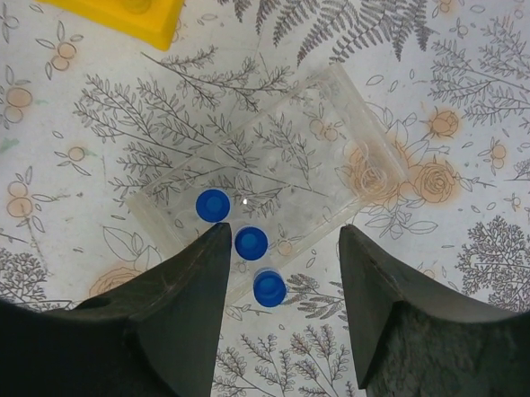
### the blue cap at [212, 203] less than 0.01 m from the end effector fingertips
No.

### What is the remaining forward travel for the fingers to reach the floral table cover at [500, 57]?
0.155 m.

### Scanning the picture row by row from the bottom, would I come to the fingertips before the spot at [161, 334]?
No.

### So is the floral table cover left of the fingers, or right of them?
Right.

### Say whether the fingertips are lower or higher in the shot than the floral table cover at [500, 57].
Lower.

